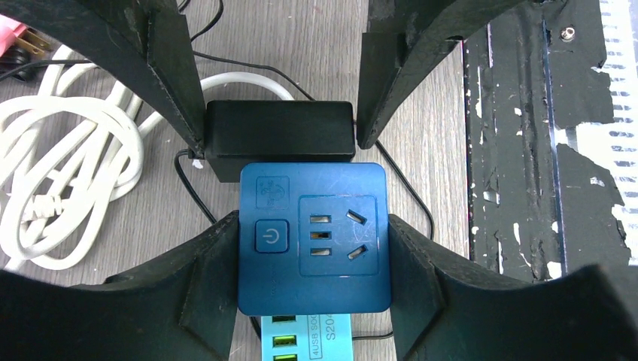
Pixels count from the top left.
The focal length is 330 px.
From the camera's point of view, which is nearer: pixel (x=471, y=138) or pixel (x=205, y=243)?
pixel (x=205, y=243)
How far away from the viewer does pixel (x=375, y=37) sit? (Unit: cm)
13.4 cm
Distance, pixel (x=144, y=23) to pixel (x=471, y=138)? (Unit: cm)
21.3 cm
